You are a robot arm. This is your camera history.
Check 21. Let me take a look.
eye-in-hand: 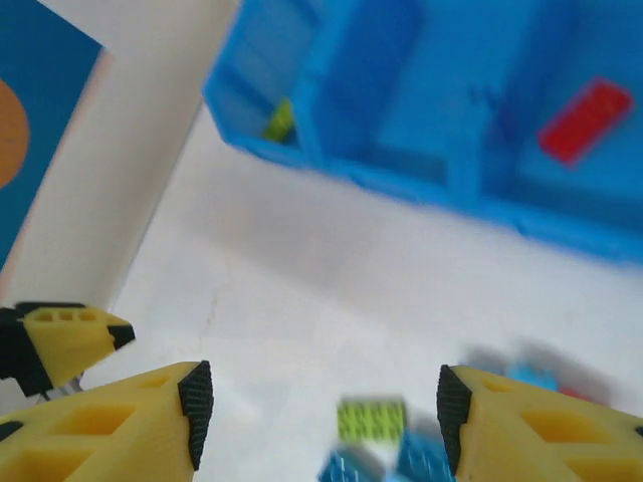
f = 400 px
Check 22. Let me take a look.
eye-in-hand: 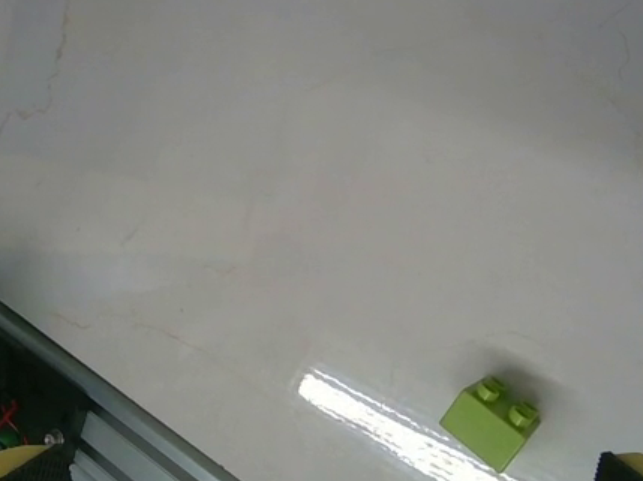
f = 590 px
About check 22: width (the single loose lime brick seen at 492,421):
31 mm.
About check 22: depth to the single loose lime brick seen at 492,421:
238 mm.
